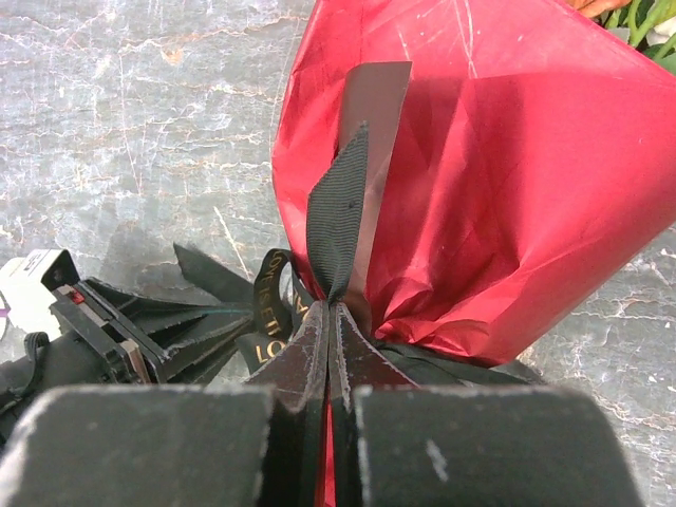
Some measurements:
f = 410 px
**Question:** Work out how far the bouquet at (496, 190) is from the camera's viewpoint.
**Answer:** Maybe 21.8 cm.

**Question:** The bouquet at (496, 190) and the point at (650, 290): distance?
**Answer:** Around 11.7 cm.

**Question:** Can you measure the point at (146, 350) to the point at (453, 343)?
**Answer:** 17.5 cm or so.

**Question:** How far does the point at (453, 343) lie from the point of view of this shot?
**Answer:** It's roughly 22.3 cm from the lens.

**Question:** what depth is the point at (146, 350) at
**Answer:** 23.9 cm or so.

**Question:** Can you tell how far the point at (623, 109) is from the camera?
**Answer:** Roughly 19.1 cm from the viewpoint.

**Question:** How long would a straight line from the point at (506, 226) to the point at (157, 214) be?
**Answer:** Roughly 27.4 cm.

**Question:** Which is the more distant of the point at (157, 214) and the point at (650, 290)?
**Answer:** The point at (157, 214) is more distant.

